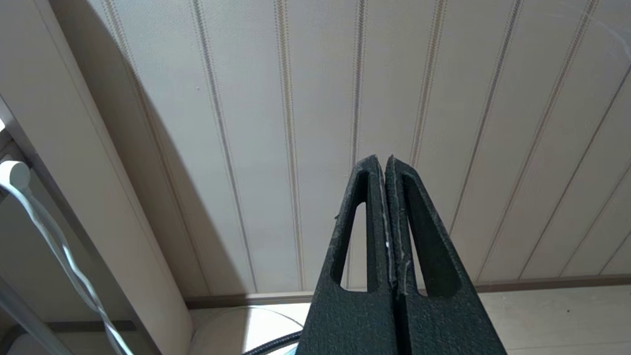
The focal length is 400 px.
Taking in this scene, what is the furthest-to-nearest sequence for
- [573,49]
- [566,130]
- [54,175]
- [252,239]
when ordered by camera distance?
[252,239], [566,130], [573,49], [54,175]

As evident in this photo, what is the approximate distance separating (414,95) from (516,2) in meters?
0.23

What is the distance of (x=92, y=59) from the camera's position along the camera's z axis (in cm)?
70.2

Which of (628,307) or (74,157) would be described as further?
(628,307)

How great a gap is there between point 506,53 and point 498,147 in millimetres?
220

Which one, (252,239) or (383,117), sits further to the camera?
(252,239)

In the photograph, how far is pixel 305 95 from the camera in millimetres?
755

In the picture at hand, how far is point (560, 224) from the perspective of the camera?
101.6 centimetres

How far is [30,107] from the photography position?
534 mm

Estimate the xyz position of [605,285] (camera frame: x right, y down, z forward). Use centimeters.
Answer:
(94.0, 35.2, 121.8)

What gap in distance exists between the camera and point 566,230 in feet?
3.40

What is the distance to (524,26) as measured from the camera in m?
0.66

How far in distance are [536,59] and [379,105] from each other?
29.8cm

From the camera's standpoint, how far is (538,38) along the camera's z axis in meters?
0.68

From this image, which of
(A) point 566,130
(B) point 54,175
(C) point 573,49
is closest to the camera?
(B) point 54,175

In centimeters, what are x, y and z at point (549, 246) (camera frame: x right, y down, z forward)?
(66.2, 19.6, 108.3)

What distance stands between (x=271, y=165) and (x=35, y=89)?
0.43m

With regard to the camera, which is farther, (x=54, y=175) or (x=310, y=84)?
(x=310, y=84)

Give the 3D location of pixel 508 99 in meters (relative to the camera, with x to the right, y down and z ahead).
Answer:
(0.378, -0.152, 0.761)

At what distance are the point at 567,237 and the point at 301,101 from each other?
0.84m

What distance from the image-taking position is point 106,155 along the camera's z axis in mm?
741

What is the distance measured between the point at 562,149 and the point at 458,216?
0.28m

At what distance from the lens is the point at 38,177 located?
0.56m
